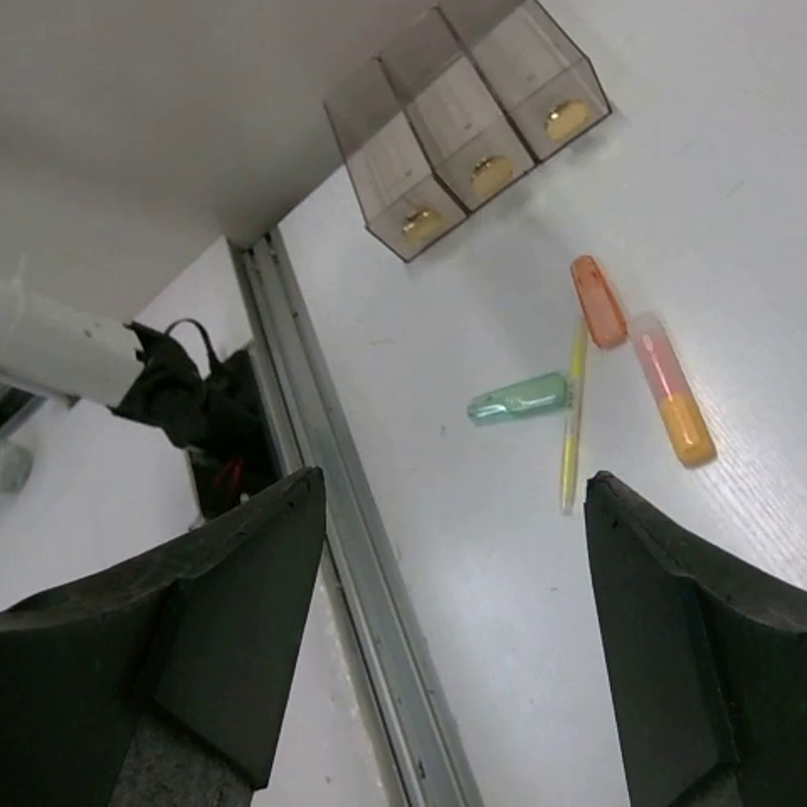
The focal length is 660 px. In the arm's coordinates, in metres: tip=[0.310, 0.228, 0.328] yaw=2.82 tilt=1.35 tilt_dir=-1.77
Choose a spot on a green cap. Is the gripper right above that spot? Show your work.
Green cap: at (518, 399)
Going straight down, the gripper lands at: (722, 630)
Gap right in the image ≈ -0.124 m
Gap up in the image ≈ 0.175 m
Image right, in the arm's axes = (cos(yaw), sin(yaw)) = (cos(2.82), sin(2.82)) = (-0.949, 0.316)
Image up, in the arm's axes = (-sin(yaw), cos(yaw)) = (-0.316, -0.949)
Move = gap right * image right + gap up * image up = -0.124 * (-0.949, 0.316) + 0.175 * (-0.316, -0.949) = (0.062, -0.205) m
Target = tip + move = (0.310, 0.228) + (0.062, -0.205) = (0.372, 0.023) m
Length of the move = sqrt(0.062^2 + (-0.205)^2) = 0.214 m
Lined up (within 0.02 m)? 0.214 >= 0.02, so no
